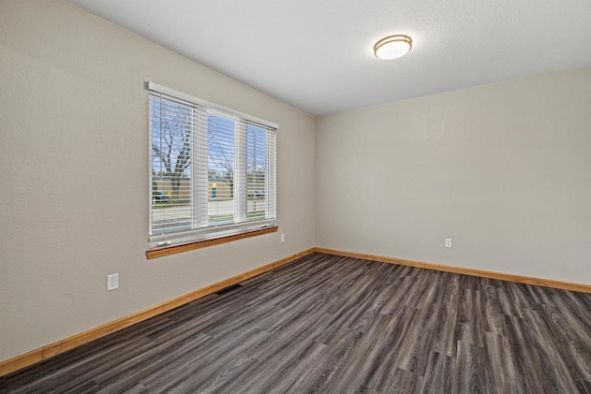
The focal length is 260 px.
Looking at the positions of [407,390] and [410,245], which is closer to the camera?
[407,390]

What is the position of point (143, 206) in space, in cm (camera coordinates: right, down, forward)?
(-131, 8, 226)

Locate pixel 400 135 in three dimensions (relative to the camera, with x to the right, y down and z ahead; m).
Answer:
(1.55, -0.91, 3.86)

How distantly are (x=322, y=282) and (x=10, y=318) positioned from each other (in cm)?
259

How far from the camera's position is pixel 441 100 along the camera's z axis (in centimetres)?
354

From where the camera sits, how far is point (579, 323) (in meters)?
2.14

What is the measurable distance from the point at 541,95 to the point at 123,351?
15.5 feet

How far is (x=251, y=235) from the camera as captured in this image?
10.9 ft

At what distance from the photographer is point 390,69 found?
9.24 feet

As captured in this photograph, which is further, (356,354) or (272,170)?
(272,170)

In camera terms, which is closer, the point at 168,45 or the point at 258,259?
the point at 168,45

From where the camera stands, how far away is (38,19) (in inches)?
67.1

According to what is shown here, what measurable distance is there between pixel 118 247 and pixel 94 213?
0.32 meters

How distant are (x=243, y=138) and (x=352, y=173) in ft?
6.34

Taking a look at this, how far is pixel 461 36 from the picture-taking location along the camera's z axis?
219 centimetres

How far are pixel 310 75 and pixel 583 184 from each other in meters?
3.19

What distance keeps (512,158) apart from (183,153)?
12.3 ft

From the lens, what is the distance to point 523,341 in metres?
1.89

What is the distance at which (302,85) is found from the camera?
3.25 metres

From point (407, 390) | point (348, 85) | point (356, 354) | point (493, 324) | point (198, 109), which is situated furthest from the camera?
point (348, 85)

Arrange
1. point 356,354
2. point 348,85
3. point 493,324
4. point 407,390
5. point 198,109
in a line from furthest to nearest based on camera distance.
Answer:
point 348,85 > point 198,109 > point 493,324 > point 356,354 > point 407,390

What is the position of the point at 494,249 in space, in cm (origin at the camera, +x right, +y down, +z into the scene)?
(247, 65, 325)

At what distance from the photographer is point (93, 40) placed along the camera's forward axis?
1951mm
